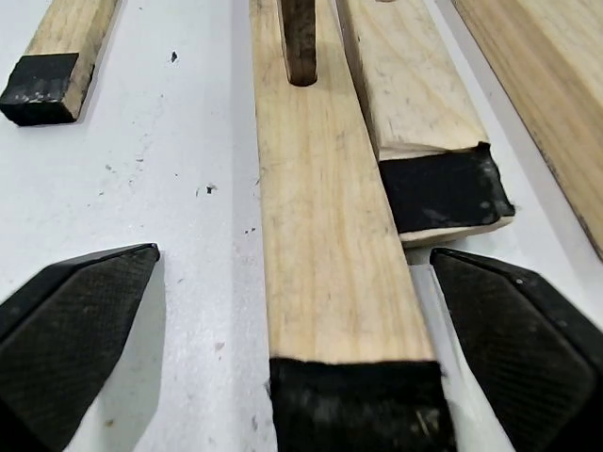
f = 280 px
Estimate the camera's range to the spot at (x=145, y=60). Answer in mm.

Depth: 143 mm.

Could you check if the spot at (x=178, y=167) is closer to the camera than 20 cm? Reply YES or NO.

YES.

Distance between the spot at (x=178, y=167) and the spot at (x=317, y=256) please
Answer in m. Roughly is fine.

They're about 0.08 m apart.

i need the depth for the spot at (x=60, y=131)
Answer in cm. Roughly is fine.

I'd say 13 cm.

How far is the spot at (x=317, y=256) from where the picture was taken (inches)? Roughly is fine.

3 in or so.

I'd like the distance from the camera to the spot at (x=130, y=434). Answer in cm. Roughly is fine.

About 8 cm.

